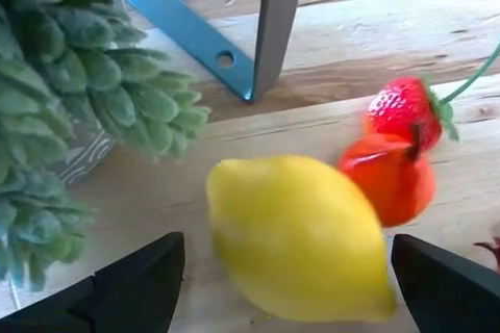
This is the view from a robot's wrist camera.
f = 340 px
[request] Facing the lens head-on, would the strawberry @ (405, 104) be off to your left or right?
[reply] left
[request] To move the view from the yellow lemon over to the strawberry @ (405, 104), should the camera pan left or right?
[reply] right
